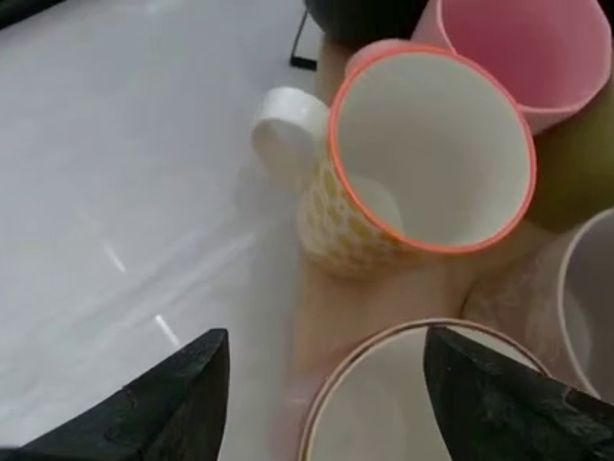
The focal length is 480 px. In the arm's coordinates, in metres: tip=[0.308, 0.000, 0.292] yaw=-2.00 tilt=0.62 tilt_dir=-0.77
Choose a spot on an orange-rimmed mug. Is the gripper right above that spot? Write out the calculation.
Orange-rimmed mug: pixel (421, 156)
Where the gripper would land: (212, 374)
Error right in the picture ≈ 0.078 m
Error up in the picture ≈ 0.099 m
Picture right, in the arm's axes = (cos(yaw), sin(yaw)) = (cos(-2.00), sin(-2.00)) = (-0.416, -0.909)
Picture up, in the arm's axes = (-sin(yaw), cos(yaw)) = (0.909, -0.416)
Move = error right · picture right + error up · picture up = 0.078 · (-0.416, -0.909) + 0.099 · (0.909, -0.416) = (0.058, -0.112) m
Goal = tip + move = (0.308, 0.000) + (0.058, -0.112) = (0.366, -0.112) m
Length of the move = √(0.058² + (-0.112)²) = 0.126 m
Lined up (within 0.02 m)? 0.126 ≥ 0.02, so no
